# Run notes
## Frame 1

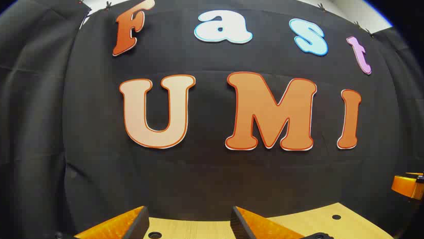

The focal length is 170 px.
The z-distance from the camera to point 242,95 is 60 cm.
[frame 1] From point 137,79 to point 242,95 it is 44 cm.
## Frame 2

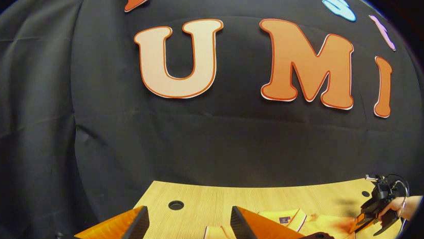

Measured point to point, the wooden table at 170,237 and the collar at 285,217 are 38 cm apart.
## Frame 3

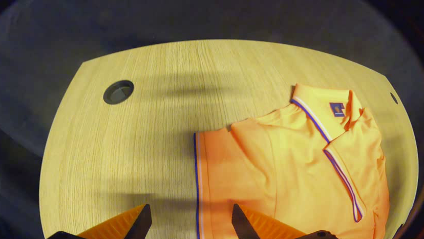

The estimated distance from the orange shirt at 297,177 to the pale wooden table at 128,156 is 22 cm.
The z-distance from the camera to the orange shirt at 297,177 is 17 cm.
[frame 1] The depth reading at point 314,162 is 57 cm.
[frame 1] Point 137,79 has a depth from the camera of 64 cm.
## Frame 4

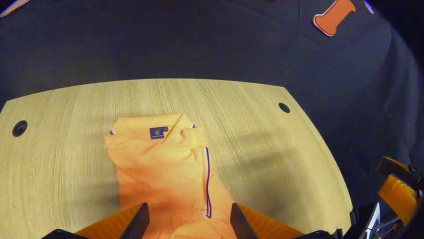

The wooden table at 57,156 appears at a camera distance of 23 cm.
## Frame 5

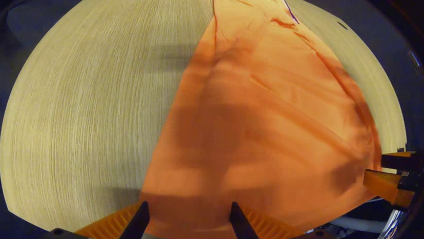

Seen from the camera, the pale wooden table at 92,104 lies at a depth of 17 cm.
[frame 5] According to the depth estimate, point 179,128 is 18 cm from the camera.
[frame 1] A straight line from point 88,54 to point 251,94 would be 80 cm long.
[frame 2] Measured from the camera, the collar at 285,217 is 42 cm away.
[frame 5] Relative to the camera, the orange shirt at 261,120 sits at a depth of 19 cm.
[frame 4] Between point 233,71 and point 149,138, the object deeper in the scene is point 233,71.
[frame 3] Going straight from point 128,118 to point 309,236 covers 27 cm.
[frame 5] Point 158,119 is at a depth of 18 cm.
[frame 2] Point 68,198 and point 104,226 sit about 65 cm from each other.
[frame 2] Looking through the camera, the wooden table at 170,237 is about 34 cm away.
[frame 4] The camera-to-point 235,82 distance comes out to 55 cm.
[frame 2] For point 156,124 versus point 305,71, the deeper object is point 156,124.
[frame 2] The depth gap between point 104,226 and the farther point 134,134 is 54 cm.
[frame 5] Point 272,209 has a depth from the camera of 15 cm.
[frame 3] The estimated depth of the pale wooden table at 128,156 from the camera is 19 cm.
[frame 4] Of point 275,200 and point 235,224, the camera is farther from point 275,200.
